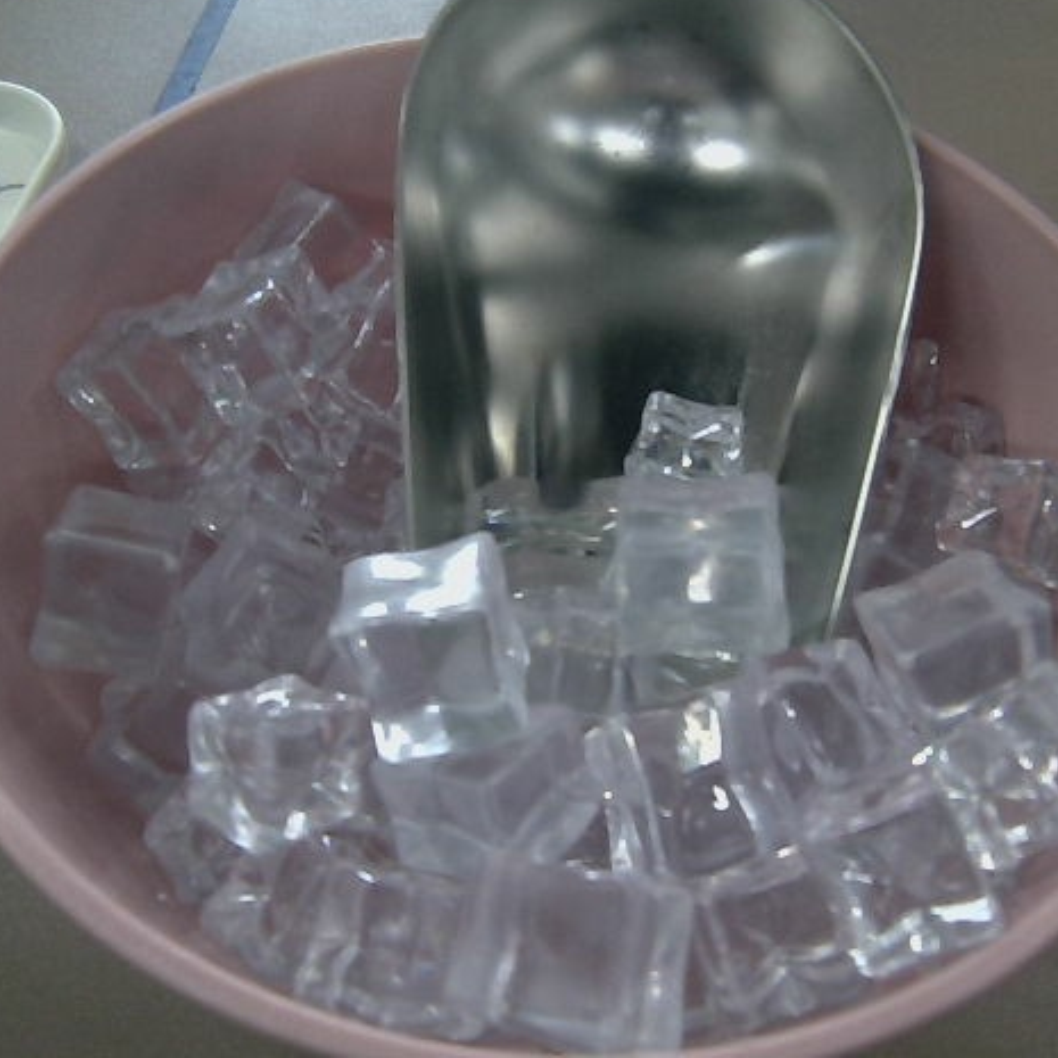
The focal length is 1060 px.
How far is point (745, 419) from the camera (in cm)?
20.3
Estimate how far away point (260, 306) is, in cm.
20.1
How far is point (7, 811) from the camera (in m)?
0.13
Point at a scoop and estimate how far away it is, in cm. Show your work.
Position in the image: (660, 192)
Edges: (397, 233), (906, 322)
Apparent size = √((906 - 397)² + (322 - 233)²) = 517 px
Actual size ≈ 9.6 cm
Depth = focal length × actual size / apparent size = 1060 × 9.6 / 517 = 19.7 cm
